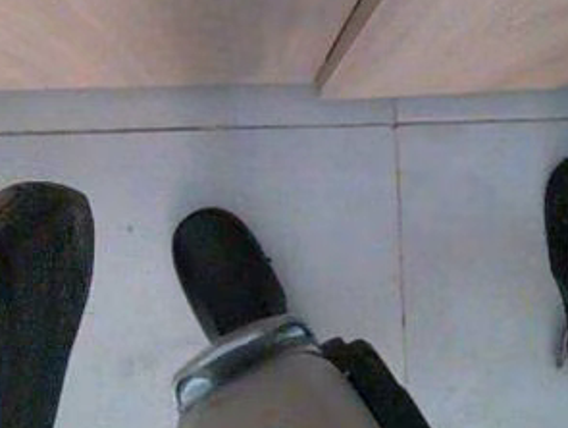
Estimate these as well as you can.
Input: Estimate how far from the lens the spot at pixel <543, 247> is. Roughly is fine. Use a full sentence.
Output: The camera is separated from the spot at pixel <543, 247> by 67 centimetres.
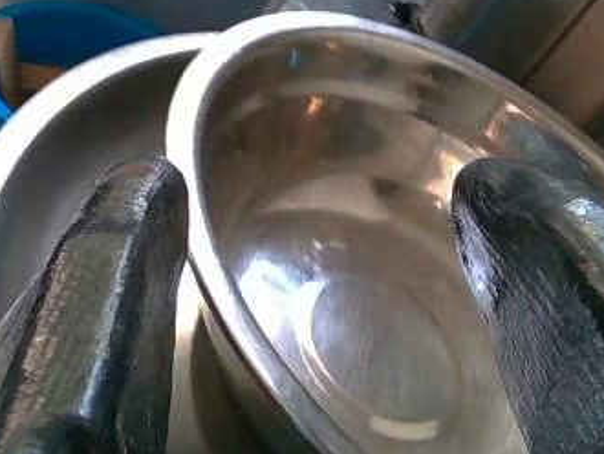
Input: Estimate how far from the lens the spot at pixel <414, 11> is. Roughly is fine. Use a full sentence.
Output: The camera is separated from the spot at pixel <414, 11> by 33 centimetres.
